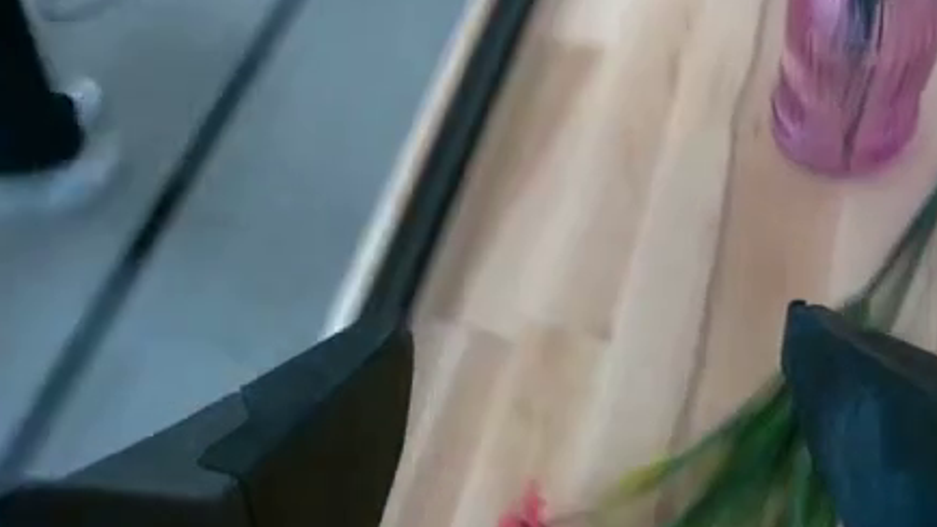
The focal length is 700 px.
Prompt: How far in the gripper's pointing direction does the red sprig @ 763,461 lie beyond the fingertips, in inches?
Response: about 4.7 in

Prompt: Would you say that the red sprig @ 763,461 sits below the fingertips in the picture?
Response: yes

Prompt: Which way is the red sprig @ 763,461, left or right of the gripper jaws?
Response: right

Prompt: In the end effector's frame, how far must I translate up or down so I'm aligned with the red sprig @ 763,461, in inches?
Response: down: 4.9 in

